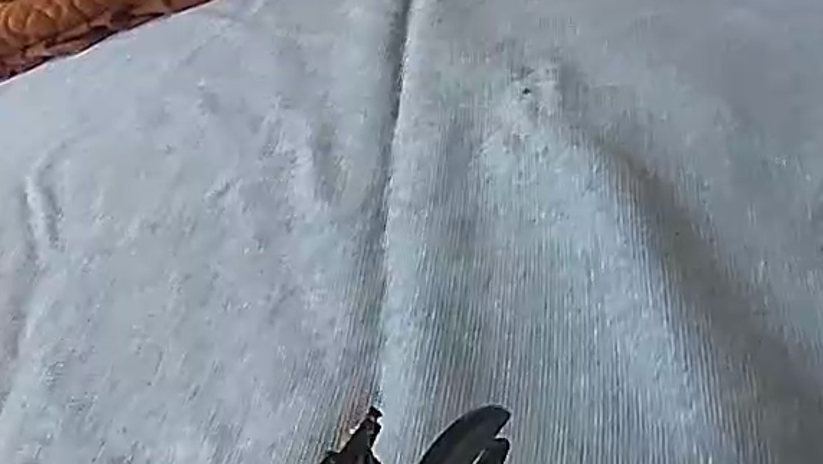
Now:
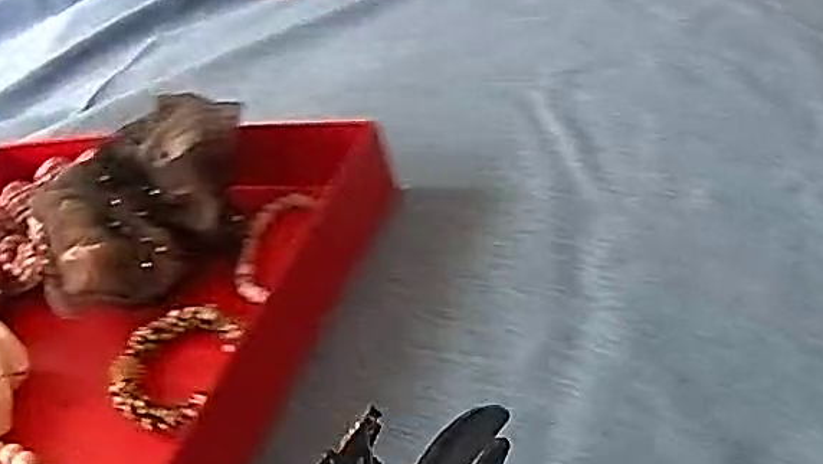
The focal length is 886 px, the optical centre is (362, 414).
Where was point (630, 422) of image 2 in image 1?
[30, 460]
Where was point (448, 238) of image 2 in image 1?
out of view
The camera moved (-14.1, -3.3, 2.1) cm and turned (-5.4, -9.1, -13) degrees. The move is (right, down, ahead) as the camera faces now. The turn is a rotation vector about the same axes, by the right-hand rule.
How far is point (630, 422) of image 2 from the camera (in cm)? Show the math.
Same point in image 1: (30, 460)
Lens distortion: too large to triangulate
Depth by eye ≈ 25.9 cm
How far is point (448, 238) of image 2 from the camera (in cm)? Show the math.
Same point in image 1: out of view, so can't triangulate
Depth by eye ≈ 33.6 cm
